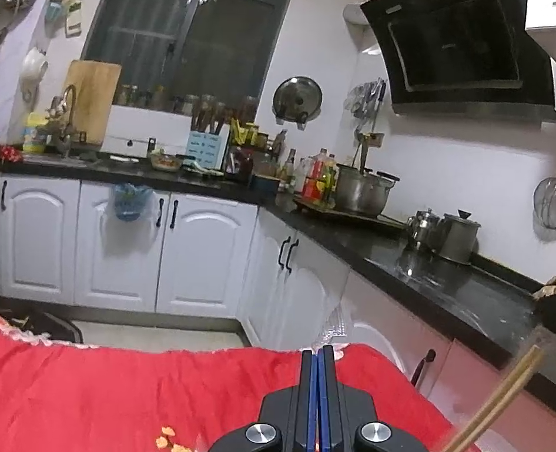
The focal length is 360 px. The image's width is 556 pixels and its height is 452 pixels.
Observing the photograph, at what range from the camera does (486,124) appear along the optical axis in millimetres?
1187

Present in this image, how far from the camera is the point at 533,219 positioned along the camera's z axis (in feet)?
3.12

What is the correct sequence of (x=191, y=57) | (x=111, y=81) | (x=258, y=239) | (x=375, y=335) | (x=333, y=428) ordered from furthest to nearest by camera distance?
(x=191, y=57) → (x=111, y=81) → (x=258, y=239) → (x=375, y=335) → (x=333, y=428)

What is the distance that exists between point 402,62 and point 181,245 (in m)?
1.30

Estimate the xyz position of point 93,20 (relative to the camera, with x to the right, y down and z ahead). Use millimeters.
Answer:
(-1104, -1249, 1698)

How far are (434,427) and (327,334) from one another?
524mm

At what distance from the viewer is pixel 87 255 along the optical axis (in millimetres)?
1474

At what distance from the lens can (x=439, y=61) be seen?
124.1cm

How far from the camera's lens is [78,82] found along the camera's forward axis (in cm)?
171.3

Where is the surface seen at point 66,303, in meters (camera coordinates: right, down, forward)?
(-1.020, 0.330, 1.489)

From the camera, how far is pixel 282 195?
1.85m

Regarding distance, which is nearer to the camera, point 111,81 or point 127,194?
point 127,194

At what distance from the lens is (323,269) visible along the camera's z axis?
3.457 ft

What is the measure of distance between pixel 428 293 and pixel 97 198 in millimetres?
1348

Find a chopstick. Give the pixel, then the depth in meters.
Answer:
(493, 408), 0.138 meters

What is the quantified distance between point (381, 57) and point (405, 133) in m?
0.66

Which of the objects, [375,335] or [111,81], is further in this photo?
[111,81]

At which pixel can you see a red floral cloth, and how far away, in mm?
(47, 419), 324 mm

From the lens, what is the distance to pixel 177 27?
2000 millimetres

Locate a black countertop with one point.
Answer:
[429, 279]
